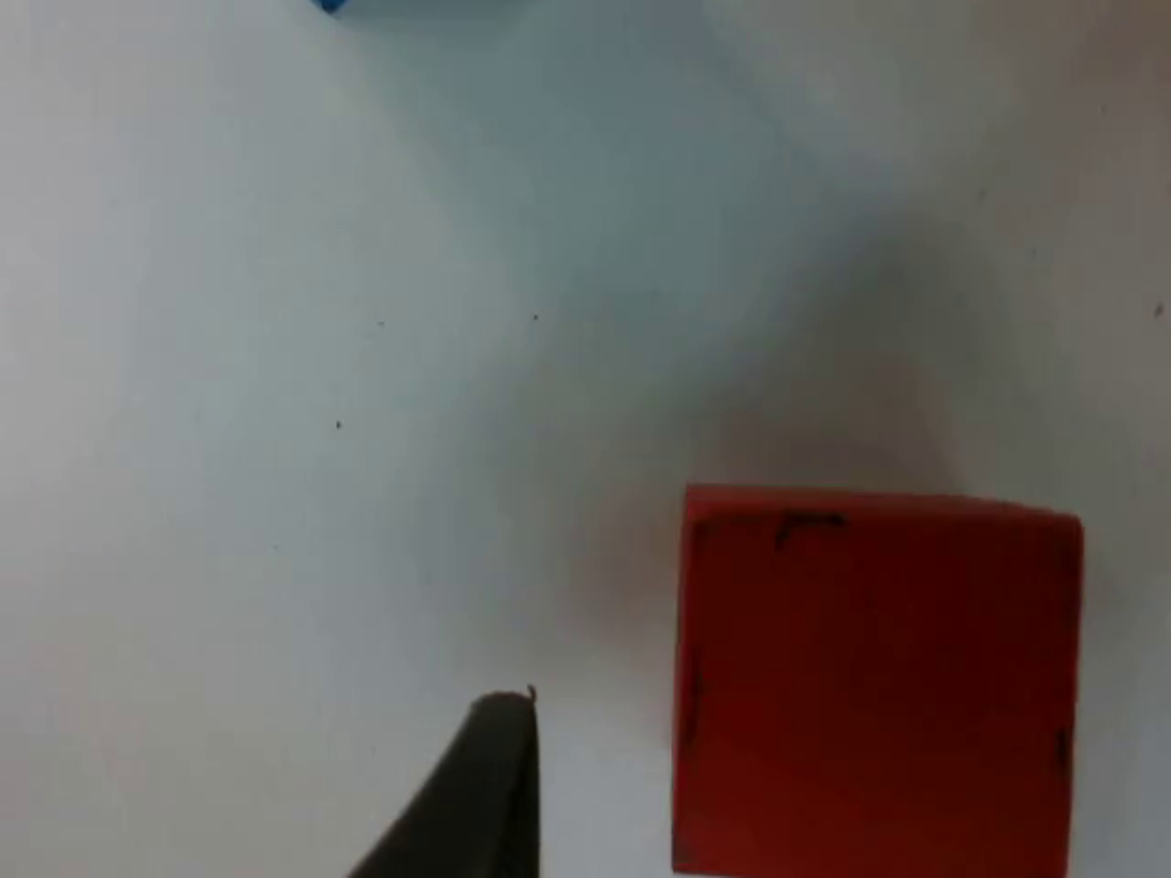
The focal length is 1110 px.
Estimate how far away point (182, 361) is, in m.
0.197
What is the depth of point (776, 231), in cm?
19.1
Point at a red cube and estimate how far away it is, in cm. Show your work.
Location: (877, 677)
Endpoints: (676, 678), (1074, 699)
Apparent size = sqrt((1074 - 676)^2 + (699 - 678)^2) = 399 px
Physical size: about 4.7 cm
Distance from the camera = focal length * physical size / apparent size = 1110 * 4.7 / 399 = 13.1 cm
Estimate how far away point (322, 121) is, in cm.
19.6
